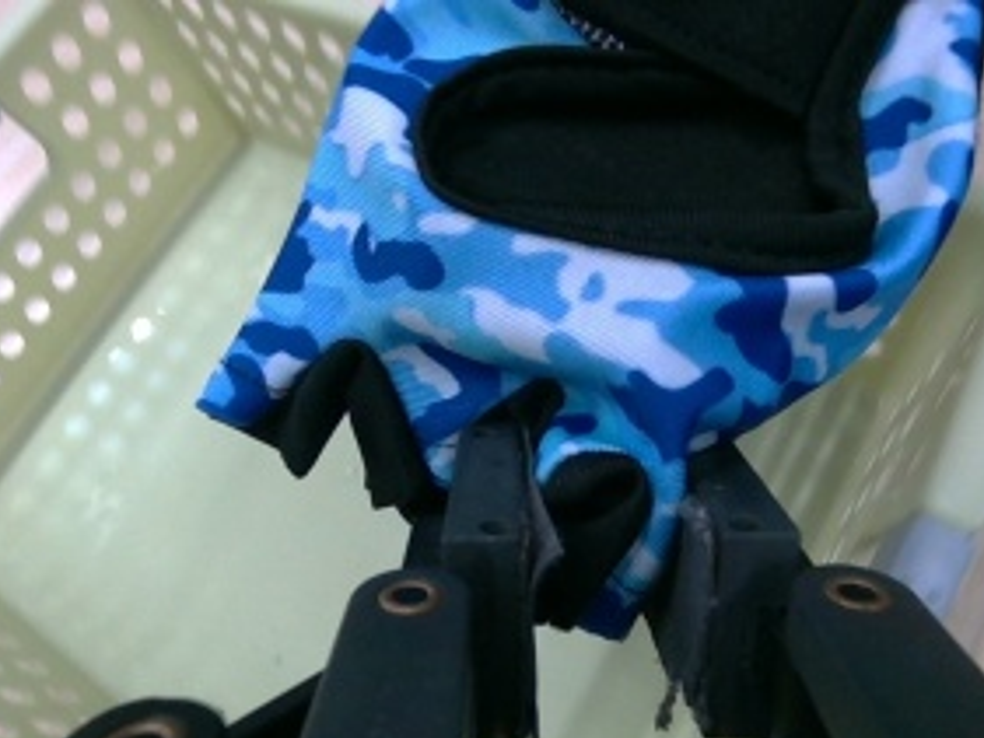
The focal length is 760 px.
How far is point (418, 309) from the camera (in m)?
0.09
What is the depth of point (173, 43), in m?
0.27
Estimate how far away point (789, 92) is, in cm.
8.3
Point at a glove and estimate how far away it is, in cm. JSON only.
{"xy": [632, 222], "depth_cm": 7.9}
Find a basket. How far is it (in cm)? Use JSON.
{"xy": [64, 557], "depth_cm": 25.8}
